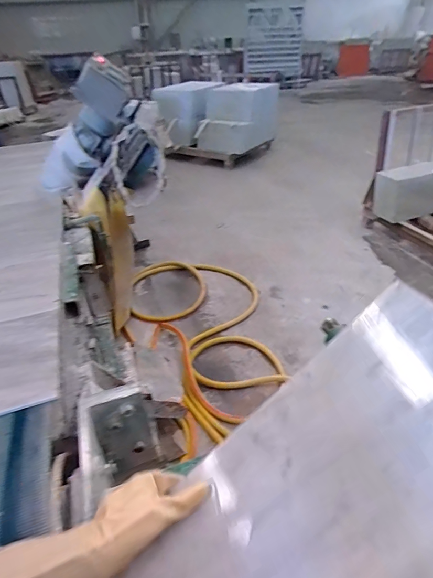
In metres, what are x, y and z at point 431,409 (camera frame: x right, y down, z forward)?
(0.244, 0.137, 0.411)

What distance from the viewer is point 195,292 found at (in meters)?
2.203

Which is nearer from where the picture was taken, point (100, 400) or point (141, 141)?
point (100, 400)

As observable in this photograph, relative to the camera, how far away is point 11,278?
3.387ft

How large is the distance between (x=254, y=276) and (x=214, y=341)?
66.7cm

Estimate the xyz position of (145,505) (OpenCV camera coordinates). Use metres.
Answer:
(-0.078, 0.237, 0.395)

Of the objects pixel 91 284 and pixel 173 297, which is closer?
pixel 91 284

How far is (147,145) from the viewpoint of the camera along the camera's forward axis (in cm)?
149.4

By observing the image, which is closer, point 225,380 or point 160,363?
point 160,363

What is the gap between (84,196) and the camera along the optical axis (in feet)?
4.918

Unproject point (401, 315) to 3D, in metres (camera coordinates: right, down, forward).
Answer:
(0.244, 0.035, 0.476)

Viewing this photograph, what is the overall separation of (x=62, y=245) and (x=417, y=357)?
3.563ft

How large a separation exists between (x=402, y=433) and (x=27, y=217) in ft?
4.420

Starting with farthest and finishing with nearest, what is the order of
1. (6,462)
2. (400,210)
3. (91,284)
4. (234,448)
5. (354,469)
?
(400,210) > (91,284) > (6,462) > (234,448) > (354,469)

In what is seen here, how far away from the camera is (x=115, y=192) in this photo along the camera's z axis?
4.945 feet

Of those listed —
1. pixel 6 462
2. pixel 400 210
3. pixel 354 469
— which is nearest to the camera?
pixel 354 469

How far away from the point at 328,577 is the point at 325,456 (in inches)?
4.35

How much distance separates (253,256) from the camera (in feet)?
8.258

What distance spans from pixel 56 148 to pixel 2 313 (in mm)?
814

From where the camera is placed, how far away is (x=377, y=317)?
1.571ft

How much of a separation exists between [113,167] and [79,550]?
132.3 cm

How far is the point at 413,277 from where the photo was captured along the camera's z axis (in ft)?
7.961

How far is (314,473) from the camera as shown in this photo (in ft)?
1.345
